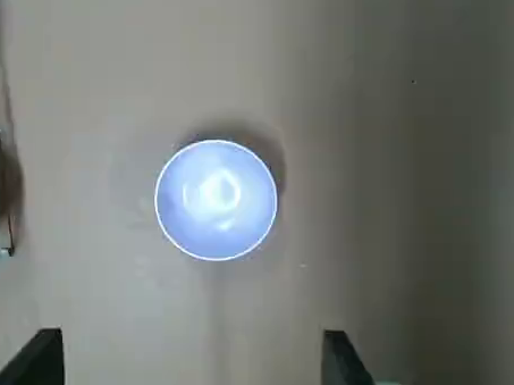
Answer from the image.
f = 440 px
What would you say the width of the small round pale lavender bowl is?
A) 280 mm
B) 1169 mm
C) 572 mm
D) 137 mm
D) 137 mm
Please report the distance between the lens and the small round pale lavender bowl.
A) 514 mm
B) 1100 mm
A) 514 mm
